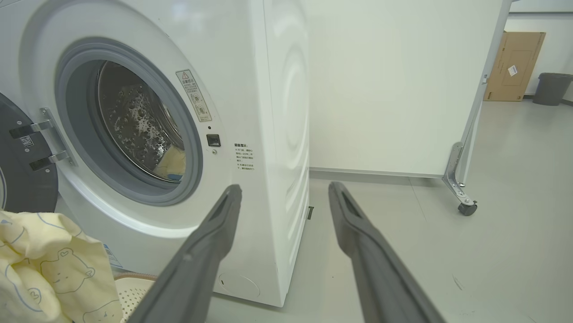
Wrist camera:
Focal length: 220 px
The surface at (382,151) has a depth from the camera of 93 cm.
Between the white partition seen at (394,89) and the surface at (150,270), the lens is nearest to the surface at (150,270).
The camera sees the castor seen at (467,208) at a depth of 82 cm.
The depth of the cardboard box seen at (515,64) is 178 cm.
